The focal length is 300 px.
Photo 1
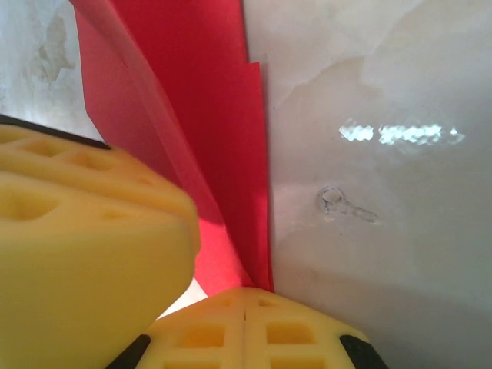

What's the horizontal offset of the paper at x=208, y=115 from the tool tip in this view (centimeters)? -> 1 left
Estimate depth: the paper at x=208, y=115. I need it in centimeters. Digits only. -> 9
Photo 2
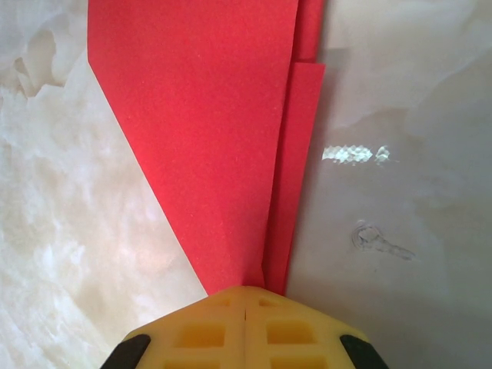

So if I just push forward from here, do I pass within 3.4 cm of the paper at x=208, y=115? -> No.
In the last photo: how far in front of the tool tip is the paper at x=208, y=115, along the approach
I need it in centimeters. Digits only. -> 2
